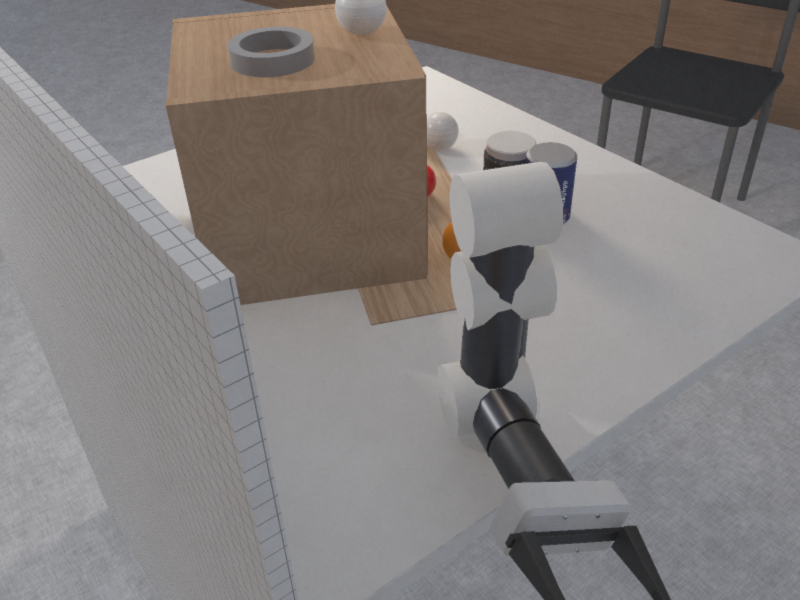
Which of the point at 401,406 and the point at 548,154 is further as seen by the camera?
the point at 548,154

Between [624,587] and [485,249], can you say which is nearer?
[485,249]

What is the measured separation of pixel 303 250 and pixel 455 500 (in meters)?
0.398

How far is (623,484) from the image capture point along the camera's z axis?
1.793 m

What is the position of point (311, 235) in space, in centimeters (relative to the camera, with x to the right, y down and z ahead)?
(-11.5, -8.4, 102.8)

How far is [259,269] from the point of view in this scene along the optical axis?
41.10 inches

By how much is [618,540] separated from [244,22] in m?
0.826

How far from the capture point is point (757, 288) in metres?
1.073

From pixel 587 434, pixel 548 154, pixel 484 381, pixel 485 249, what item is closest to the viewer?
pixel 485 249

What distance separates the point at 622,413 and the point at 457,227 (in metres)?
0.322

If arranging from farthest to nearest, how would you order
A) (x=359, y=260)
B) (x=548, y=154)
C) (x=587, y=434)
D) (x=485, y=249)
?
(x=548, y=154) → (x=359, y=260) → (x=587, y=434) → (x=485, y=249)

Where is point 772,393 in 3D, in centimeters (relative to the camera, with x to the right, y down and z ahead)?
(94.2, 23.6, 200.2)

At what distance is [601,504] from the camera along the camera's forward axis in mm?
677

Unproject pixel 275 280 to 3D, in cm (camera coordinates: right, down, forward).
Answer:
(-16.7, -2.6, 106.0)

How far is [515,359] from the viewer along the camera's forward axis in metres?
0.780

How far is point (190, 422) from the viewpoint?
23.72 inches

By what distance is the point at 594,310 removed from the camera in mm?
1047

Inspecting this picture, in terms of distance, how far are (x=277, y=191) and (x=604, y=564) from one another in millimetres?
1105

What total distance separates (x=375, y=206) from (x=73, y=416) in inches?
33.90

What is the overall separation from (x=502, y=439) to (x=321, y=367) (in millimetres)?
308

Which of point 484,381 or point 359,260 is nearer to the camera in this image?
point 484,381

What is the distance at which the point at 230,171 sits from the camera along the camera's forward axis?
0.951 meters

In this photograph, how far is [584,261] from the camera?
1.134 meters
